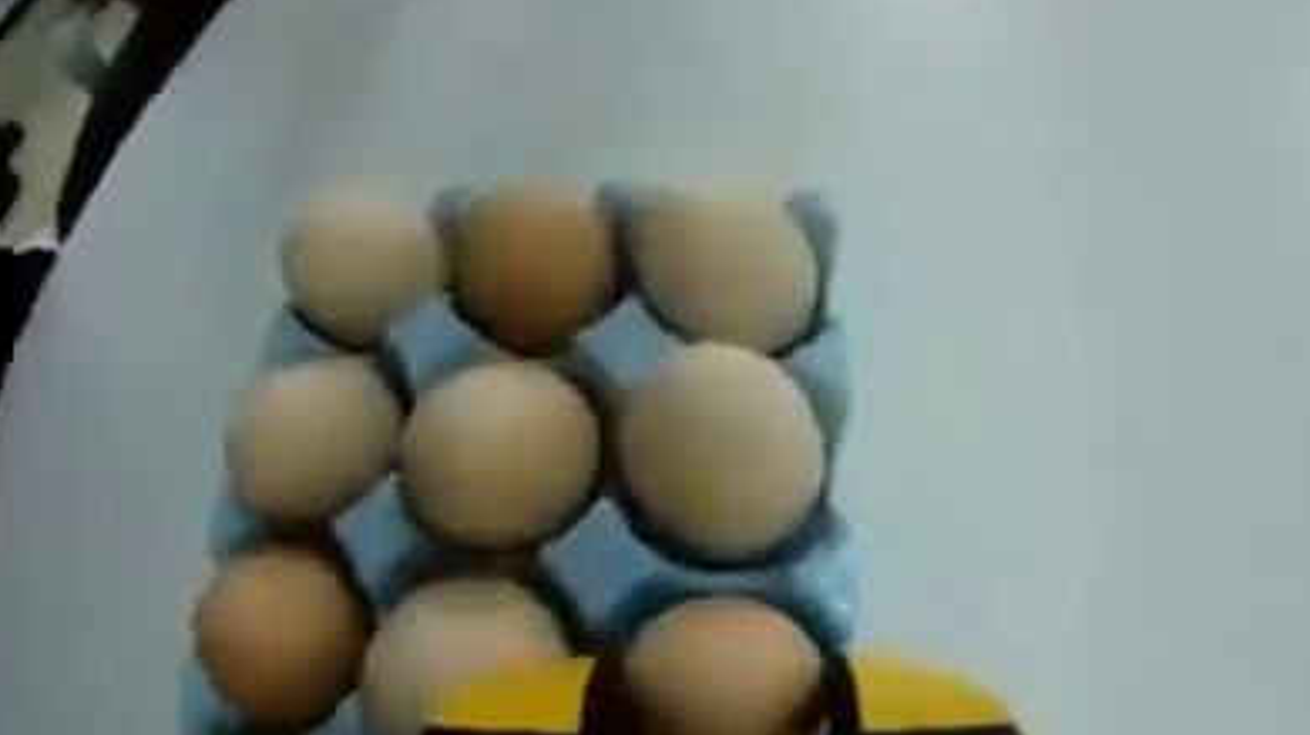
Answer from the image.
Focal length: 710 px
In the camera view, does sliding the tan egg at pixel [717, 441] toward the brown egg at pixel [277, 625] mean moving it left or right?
Left
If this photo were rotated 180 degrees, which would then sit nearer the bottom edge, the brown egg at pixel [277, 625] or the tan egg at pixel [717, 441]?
The tan egg
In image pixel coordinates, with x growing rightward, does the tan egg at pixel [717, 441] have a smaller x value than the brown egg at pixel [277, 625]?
No
